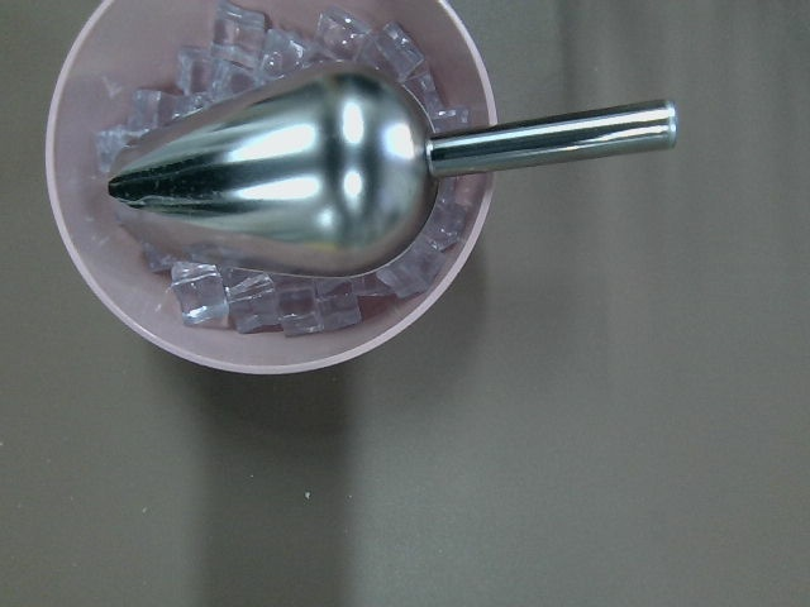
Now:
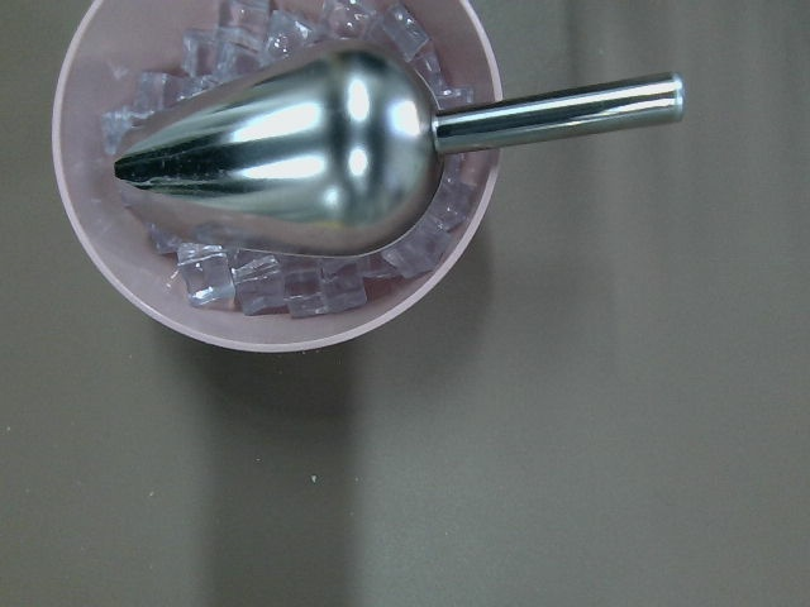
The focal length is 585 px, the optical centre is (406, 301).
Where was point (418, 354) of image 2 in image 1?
[412, 371]
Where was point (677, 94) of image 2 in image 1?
[670, 121]
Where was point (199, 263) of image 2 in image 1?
[193, 283]
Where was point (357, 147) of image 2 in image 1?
[352, 170]
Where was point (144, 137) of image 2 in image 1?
[139, 156]
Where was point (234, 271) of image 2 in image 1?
[228, 289]
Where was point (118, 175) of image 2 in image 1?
[111, 193]
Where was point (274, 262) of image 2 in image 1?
[268, 280]
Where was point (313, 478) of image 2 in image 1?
[307, 495]
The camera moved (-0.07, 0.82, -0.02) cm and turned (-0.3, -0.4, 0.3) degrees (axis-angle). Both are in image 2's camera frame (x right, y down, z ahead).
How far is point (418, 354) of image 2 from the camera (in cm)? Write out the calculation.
Same point in image 1: (412, 371)
Lens distortion: small
With the camera's turn undone = (412, 371) rotated by (0.3, 0.4, -0.3) degrees = (416, 368)
Disparity in y = 368 − 354 = 14 px
Pixels from centre = 368 − 301 = 67 px
Depth = (focal length × move down − pixels from centre × move ahead) / disparity = (585 × 0.82 − 67 × (-0.02)) / 14 = (479.7 − (-1.34)) / 14 = 481.04 / 14 = 34.4 cm
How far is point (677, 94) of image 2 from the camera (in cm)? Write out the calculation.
Same point in image 1: (670, 121)
Lens distortion: small
With the camera's turn undone = (670, 121) rotated by (0.3, 0.4, -0.3) degrees = (674, 116)
Disparity in y = 116 − 94 = 22 px
Pixels from centre = 116 − 301 = -185 px
Depth = (focal length × move down − pixels from centre × move ahead) / disparity = (585 × 0.82 − (-185) × (-0.02)) / 22 = (479.7 − 3.7) / 22 = 476 / 22 = 21.6 cm
